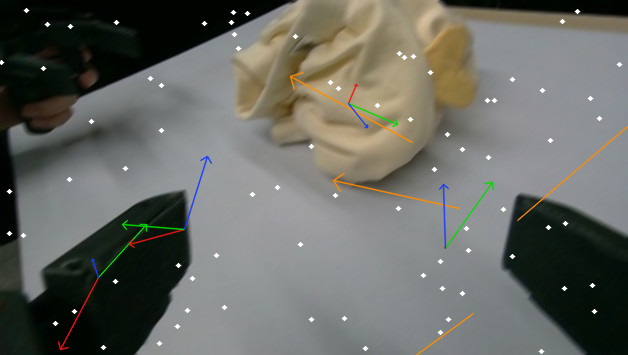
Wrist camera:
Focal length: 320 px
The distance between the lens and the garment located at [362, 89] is 19.1 cm.
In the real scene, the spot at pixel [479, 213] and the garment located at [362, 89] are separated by 9.9 cm, point to point.
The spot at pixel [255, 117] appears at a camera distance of 25.9 cm.
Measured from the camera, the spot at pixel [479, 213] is 18.5 cm away.
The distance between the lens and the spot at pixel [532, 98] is 25.2 cm.
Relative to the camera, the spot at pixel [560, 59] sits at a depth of 28.3 cm.
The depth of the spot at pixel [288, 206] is 22.4 cm.
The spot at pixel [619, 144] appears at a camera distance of 19.9 cm.
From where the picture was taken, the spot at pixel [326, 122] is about 20.8 cm away.
